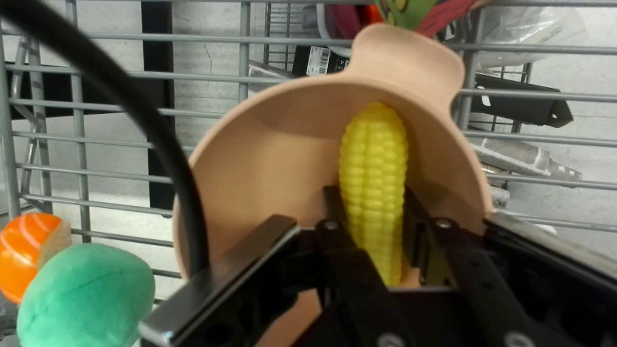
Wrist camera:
- What distance is the spot at pixel (129, 201) from the camera at? (in m)
- 1.014 metres.
- For this image, is the spot at pixel (41, 211) less than 0.1 metres away from the camera? True or false?
- False.
- Compared with the spot at pixel (191, 28), is the spot at pixel (418, 320) farther from the camera? True or false?
- False.
- what is distance of the spot at pixel (417, 298) to the camera
(in m)
- 0.092 metres.
- distance from camera to the spot at pixel (43, 132)? (in m)
- 0.243 metres.
- What's the distance to the spot at pixel (416, 166) from the camera position? (in m)
- 0.165 metres.
- What is the Euclidean distance between the spot at pixel (416, 166) and the spot at pixel (41, 211)? (in m)
- 0.249 metres.
